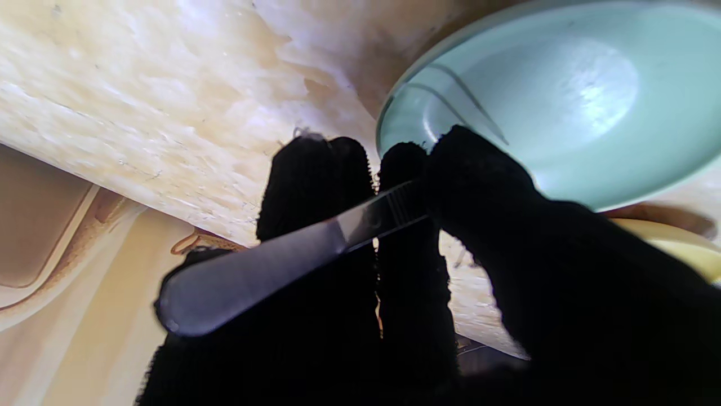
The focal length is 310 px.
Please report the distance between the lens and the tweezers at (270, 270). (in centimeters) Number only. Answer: 6.6
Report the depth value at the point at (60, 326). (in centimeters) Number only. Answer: 24.6
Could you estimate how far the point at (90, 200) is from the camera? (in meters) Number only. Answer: 0.288
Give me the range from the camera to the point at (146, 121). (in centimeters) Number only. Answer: 18.2
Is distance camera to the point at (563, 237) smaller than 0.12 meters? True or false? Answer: true
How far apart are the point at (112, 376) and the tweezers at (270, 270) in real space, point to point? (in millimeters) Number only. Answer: 303
